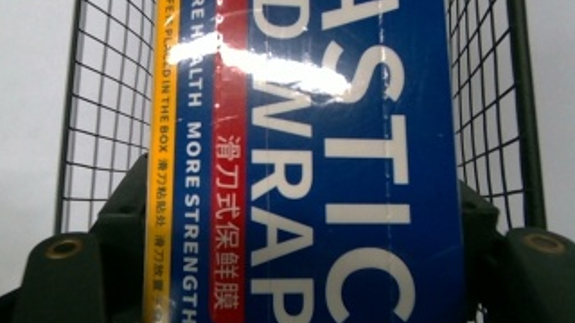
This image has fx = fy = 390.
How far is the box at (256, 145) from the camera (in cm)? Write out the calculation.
True size ≈ 4.9 cm
Endpoints: (151, 145), (451, 145)
Size in the image = 451 − 151 = 300 px
Depth = focal length × true size ÷ size in the image = 390 × 4.9 ÷ 300 = 6.4 cm
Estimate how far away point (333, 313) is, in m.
0.062
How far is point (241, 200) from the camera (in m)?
0.061
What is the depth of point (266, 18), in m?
0.064
